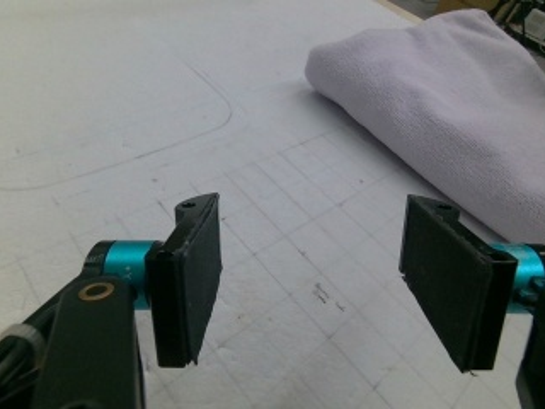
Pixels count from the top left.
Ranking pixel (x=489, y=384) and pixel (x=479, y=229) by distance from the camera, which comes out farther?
pixel (x=479, y=229)

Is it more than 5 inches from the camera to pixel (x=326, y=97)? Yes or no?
yes

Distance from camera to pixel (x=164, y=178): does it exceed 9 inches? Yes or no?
no

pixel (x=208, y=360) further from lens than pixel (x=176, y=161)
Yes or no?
no

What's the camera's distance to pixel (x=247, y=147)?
8.5 inches

